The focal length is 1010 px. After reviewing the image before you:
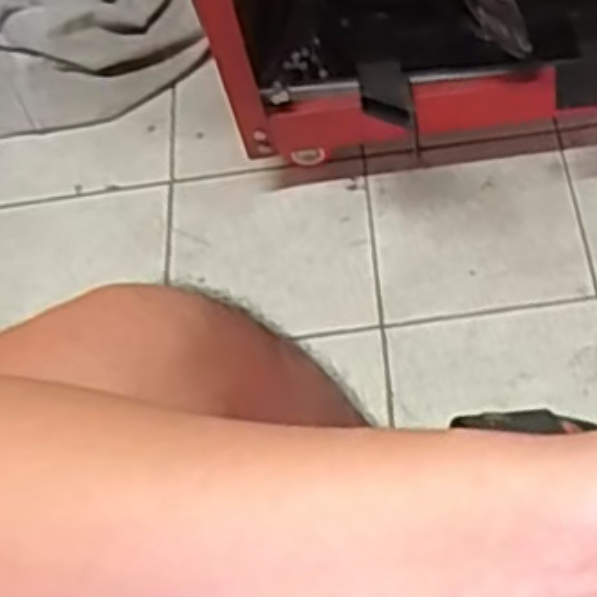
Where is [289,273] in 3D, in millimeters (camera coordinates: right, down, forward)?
(-7, -25, 958)

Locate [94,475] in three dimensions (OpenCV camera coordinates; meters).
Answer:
(-0.053, 0.046, 0.283)

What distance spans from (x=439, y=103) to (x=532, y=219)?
14.5cm

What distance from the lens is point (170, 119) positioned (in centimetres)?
108.4

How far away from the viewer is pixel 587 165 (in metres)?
0.965

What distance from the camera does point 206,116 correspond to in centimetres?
107.5

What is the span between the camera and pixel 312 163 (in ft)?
3.319

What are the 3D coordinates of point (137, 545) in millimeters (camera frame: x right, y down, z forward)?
(-40, 62, 272)

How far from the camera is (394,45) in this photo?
3.112ft

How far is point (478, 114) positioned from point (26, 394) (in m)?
0.703

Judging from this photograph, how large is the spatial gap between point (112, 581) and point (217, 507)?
32mm

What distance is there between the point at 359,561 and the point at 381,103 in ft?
2.021

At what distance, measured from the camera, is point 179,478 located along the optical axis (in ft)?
0.919

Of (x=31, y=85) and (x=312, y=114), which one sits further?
(x=31, y=85)

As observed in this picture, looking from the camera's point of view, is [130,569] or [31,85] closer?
[130,569]

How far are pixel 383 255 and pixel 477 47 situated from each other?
21.4 cm

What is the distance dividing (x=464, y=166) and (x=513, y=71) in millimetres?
125

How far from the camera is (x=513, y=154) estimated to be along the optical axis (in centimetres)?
99.8

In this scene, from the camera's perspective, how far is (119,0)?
3.720ft

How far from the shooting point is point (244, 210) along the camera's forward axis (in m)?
1.006

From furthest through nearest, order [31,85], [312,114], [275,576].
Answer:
[31,85]
[312,114]
[275,576]

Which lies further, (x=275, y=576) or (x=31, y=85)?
(x=31, y=85)

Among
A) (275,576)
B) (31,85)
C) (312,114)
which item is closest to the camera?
(275,576)
